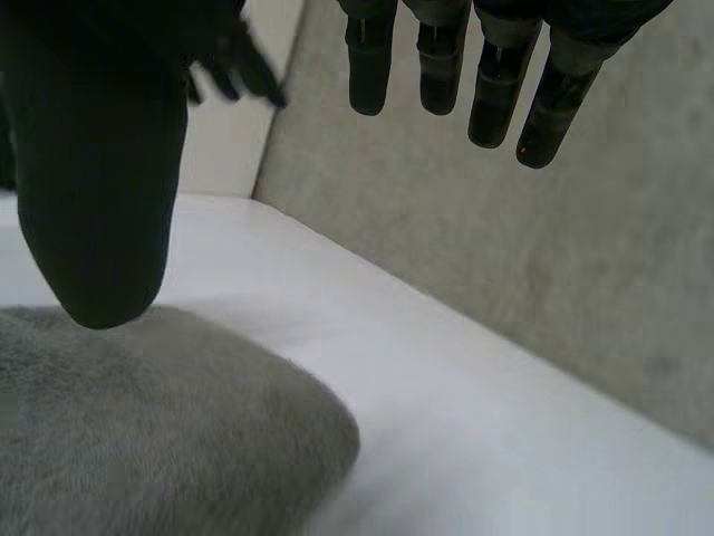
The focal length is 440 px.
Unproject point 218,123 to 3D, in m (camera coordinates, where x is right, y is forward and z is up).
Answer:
(-0.249, 0.810, 0.260)

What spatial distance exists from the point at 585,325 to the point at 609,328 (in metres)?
0.029

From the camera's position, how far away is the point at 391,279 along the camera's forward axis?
29.15 inches

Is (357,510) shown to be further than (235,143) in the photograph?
No

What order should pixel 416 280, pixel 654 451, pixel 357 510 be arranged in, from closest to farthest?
pixel 357 510, pixel 654 451, pixel 416 280

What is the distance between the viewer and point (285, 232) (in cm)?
78.5

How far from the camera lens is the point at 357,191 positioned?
801 millimetres

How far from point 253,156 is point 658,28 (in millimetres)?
692

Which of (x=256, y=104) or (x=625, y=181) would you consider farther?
(x=256, y=104)

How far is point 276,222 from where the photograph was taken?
0.821 m

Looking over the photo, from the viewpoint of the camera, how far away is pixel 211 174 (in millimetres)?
846

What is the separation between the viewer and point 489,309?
667 mm

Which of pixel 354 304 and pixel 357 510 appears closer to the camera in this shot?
pixel 357 510

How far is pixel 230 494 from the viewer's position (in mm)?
248

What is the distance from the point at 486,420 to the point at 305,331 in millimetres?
202

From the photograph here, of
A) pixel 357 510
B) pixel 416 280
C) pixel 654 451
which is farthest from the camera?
pixel 416 280

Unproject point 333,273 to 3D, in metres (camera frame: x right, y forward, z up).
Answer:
(-0.030, 0.671, -0.013)

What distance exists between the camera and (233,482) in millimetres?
254

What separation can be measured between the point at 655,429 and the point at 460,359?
25.3 cm

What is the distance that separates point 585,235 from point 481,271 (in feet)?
0.500

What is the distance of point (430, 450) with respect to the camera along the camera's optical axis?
350 mm

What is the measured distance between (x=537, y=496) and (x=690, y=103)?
0.479 meters

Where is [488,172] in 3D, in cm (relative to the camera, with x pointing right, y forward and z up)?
(20.2, 65.8, 13.8)
